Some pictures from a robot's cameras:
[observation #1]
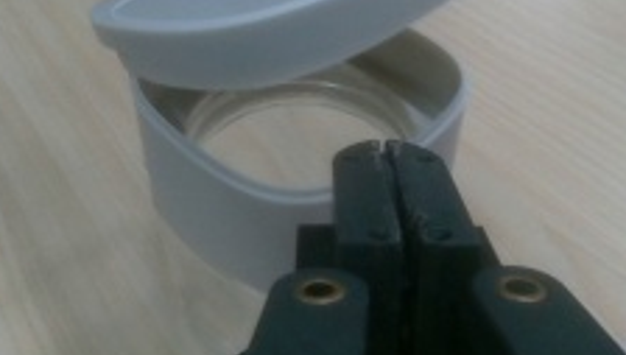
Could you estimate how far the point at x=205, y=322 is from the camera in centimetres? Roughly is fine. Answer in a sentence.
The camera sees the point at x=205, y=322 at a depth of 22 centimeters.
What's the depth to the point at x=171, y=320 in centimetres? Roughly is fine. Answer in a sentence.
The z-distance from the camera to the point at x=171, y=320 is 22 centimeters.
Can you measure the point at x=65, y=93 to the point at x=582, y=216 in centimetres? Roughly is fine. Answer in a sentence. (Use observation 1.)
The distance of the point at x=65, y=93 from the point at x=582, y=216 is about 25 centimeters.
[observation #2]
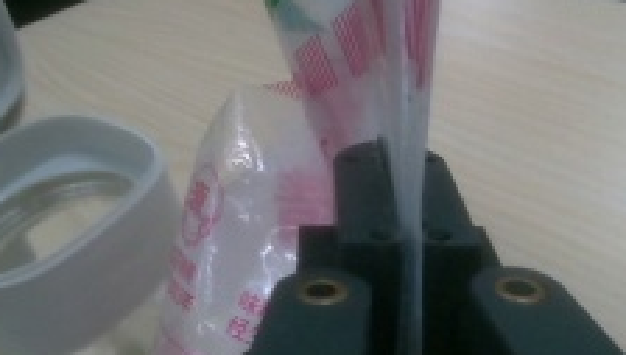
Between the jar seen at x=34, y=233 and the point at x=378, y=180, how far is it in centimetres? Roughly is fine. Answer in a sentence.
In the real scene, the point at x=378, y=180 and the jar seen at x=34, y=233 are separated by 18 centimeters, point to point.
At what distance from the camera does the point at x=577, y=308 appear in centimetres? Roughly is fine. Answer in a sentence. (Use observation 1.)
Looking through the camera, the point at x=577, y=308 is about 7 centimeters away.
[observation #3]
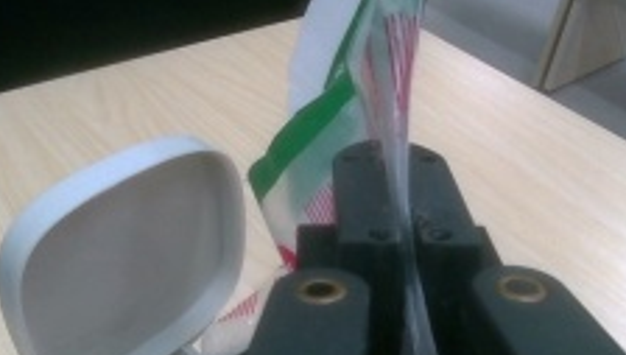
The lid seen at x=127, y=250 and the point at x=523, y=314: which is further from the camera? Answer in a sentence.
Between the point at x=523, y=314 and the lid seen at x=127, y=250, the one that lies farther from the camera is the lid seen at x=127, y=250.
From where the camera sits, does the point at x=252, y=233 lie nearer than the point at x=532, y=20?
Yes.
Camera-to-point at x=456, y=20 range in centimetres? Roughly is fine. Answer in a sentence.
In camera coordinates, the point at x=456, y=20 has a depth of 213 centimeters.
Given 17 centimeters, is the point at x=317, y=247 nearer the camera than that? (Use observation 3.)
Yes.
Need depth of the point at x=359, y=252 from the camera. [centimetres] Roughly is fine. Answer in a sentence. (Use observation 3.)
From where the picture was taken, the point at x=359, y=252 is about 8 centimeters away.
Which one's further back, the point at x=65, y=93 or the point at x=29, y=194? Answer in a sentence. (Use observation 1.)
Looking at the point at x=65, y=93 and the point at x=29, y=194, the one further back is the point at x=65, y=93.
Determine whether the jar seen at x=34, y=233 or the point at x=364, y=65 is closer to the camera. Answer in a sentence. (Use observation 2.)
Out of the jar seen at x=34, y=233 and the point at x=364, y=65, closest to the camera is the point at x=364, y=65.
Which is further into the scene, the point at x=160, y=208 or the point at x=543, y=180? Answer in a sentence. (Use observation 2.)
Between the point at x=160, y=208 and the point at x=543, y=180, the object deeper in the scene is the point at x=543, y=180.
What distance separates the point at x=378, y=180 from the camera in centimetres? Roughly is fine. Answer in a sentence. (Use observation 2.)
The camera's distance to the point at x=378, y=180 comes out to 10 centimeters.
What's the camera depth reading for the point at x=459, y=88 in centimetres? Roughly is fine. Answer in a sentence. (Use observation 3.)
The point at x=459, y=88 is at a depth of 55 centimeters.
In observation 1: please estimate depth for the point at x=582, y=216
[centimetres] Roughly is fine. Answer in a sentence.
The range from the camera to the point at x=582, y=216 is 26 centimeters.
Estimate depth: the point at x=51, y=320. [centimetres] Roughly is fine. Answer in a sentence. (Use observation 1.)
The camera's distance to the point at x=51, y=320 comes out to 22 centimeters.
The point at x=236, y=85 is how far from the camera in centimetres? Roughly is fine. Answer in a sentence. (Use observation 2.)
The camera's distance to the point at x=236, y=85 comes out to 43 centimeters.
